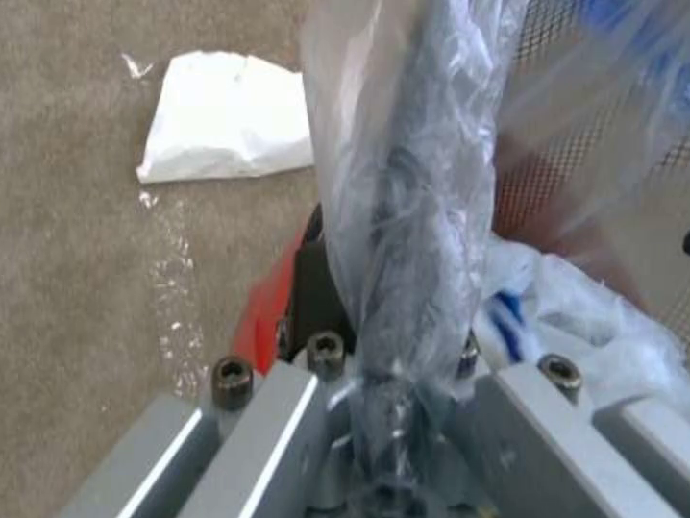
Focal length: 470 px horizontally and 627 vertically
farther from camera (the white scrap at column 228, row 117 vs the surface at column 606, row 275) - the white scrap at column 228, row 117
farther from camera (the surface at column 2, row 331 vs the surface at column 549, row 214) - the surface at column 2, row 331
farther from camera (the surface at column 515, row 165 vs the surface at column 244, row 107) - the surface at column 244, row 107
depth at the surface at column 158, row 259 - 47.8 centimeters
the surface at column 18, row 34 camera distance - 47.9 centimeters
